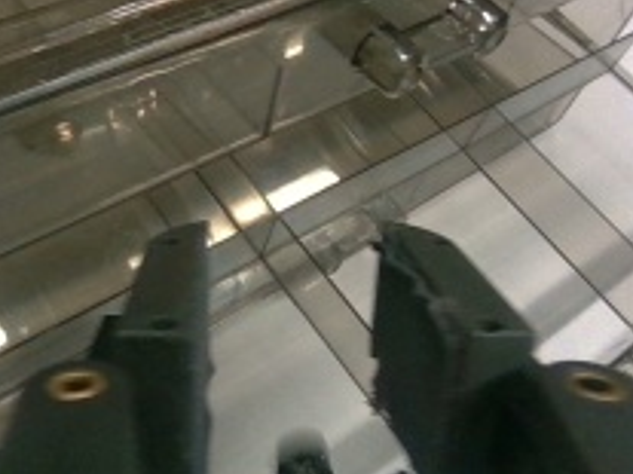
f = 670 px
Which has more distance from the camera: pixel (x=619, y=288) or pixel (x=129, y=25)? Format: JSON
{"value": "pixel (x=619, y=288)"}
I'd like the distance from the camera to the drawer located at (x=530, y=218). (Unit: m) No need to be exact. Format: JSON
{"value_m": 0.24}
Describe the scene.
Two dark gripper fingers reach in from the bottom of the view towards clear, see-through panels that look like part of a transparent drawer or bin unit. Thin dark lines cross the view diagonally, and bright reflections shine on the clear surfaces. A pale, smooth surface lies below.
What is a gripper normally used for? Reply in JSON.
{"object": "gripper", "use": "grasping and holding objects"}
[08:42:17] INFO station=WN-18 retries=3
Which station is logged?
WN-18
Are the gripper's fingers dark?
Yes, they're dark.
